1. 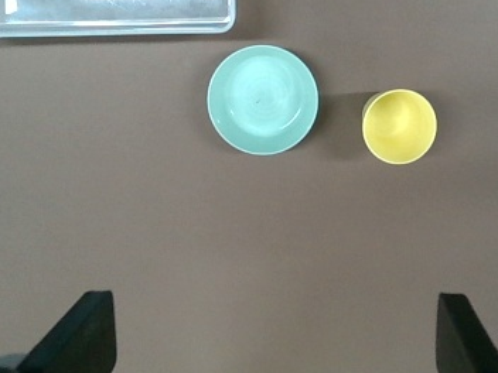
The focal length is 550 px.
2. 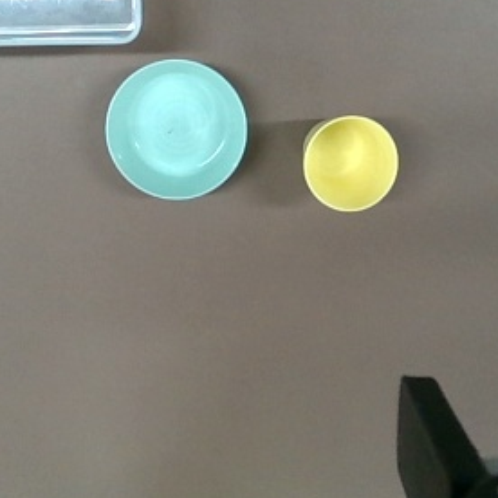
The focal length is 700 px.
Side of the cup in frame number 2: right.
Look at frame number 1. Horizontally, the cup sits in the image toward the right.
